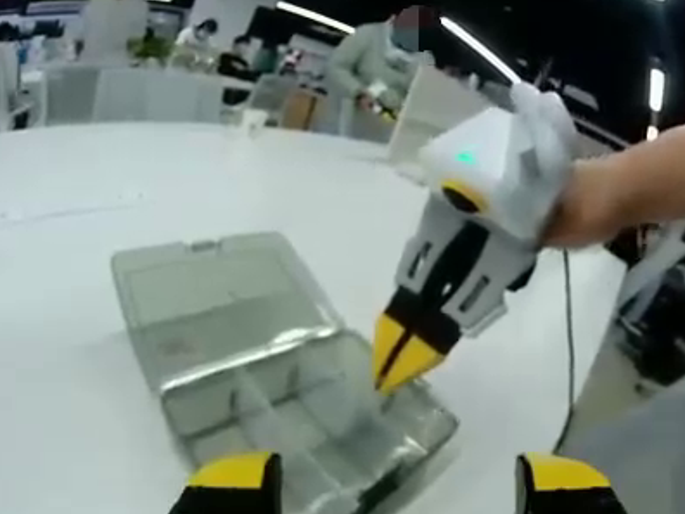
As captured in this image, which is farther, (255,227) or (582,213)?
(255,227)

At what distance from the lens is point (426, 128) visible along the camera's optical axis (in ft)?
4.13

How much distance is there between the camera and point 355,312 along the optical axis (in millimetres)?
401

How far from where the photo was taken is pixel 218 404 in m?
0.22

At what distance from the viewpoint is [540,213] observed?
175 millimetres

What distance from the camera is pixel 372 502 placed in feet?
0.55

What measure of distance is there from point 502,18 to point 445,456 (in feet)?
16.38

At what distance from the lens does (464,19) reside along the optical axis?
3918mm

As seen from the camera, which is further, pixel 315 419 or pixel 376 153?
pixel 376 153

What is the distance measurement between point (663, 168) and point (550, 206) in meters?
0.12

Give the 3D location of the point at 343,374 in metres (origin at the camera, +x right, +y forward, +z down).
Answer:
(0.000, 0.291, 0.096)

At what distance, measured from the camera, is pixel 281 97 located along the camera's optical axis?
2.82m

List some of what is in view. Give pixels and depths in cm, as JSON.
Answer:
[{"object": "lid", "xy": [211, 296], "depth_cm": 27.2}]

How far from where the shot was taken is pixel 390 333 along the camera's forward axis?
0.764 feet

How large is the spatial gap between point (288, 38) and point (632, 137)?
451.6cm

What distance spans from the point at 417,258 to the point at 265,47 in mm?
4084

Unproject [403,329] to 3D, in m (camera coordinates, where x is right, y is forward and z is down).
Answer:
(0.039, 0.228, 0.046)

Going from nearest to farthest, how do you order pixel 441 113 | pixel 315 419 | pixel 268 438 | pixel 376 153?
1. pixel 268 438
2. pixel 315 419
3. pixel 441 113
4. pixel 376 153
